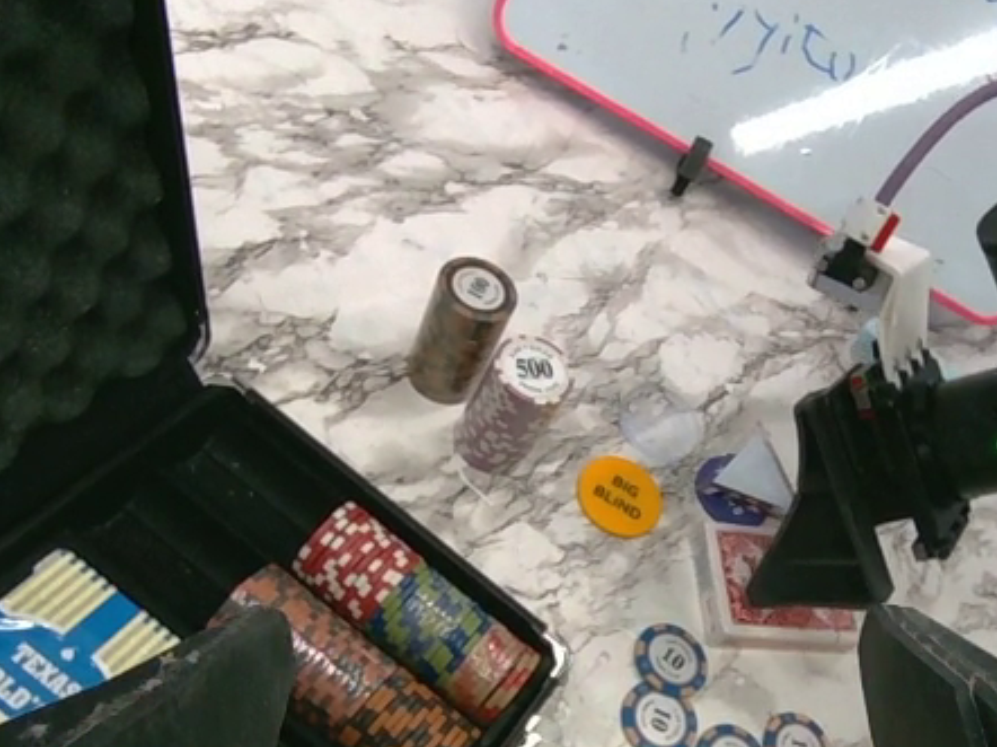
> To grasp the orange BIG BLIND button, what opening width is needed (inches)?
approximately 1.8 inches
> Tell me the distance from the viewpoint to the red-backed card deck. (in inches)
approximately 20.9 inches
